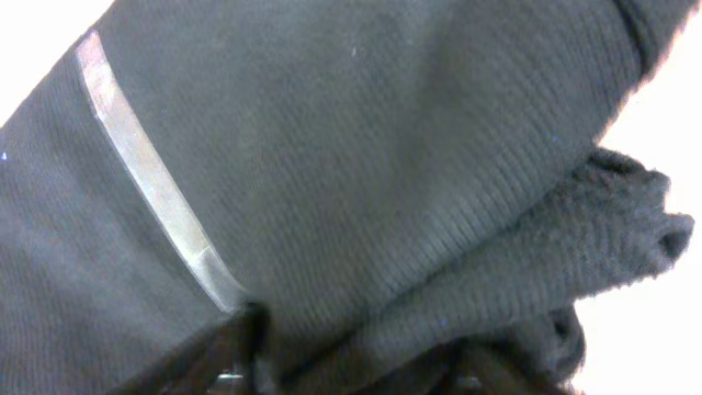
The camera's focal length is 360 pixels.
- How far back from the lens is the spot at pixel [105, 210]? Answer in cm. Just the number.
= 10.4
- In this picture, how far from the camera is the spot at pixel [97, 113]? Answer in cm. Just the number.
= 10.5
- Looking at this photo, is the spot at pixel [477, 196] or the spot at pixel [264, 74] farther from where the picture was taken?
= spot at pixel [264, 74]
- From the camera, how far is the spot at pixel [621, 308]? Answer in cm. Just the number.
= 9.6
- How far off is the spot at pixel [638, 327] from whoever took this picture? Answer in cm. Just the number.
= 9.5
- What's the depth to the spot at pixel [508, 49]? Answer in cm. Just the number.
= 6.3
